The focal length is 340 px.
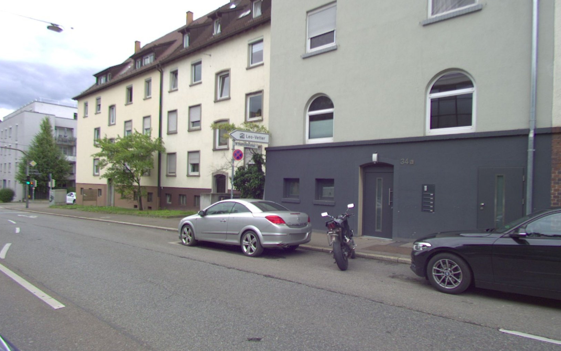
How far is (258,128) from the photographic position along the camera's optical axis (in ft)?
60.6

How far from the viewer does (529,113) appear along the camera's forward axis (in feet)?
26.6

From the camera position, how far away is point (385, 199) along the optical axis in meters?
10.7

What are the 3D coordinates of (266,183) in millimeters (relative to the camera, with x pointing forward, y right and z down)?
(14492, -593, 326)

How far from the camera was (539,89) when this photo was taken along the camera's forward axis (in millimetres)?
8065

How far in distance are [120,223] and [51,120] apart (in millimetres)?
44254

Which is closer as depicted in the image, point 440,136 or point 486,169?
point 486,169

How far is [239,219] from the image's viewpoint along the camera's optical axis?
8.61 metres

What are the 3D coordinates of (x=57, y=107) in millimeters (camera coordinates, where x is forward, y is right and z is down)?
(55313, -35819, -10598)

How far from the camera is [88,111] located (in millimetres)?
34757

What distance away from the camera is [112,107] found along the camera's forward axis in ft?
101

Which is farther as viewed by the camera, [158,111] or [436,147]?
[158,111]

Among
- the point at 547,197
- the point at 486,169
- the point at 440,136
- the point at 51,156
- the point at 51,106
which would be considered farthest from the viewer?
the point at 51,106

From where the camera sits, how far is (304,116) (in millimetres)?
12661

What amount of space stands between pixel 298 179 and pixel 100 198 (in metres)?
26.6

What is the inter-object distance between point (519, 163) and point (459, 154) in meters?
1.35

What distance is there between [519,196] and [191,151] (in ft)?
61.0

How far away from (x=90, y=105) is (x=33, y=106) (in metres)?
28.3

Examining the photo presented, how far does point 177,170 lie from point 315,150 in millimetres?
14134

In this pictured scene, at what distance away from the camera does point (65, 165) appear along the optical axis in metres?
49.0

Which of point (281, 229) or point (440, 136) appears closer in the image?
point (281, 229)

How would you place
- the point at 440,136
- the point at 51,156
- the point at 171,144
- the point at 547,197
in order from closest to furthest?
the point at 547,197
the point at 440,136
the point at 171,144
the point at 51,156

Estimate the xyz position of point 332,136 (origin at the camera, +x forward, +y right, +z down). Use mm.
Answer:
(12121, 1819, -1345)
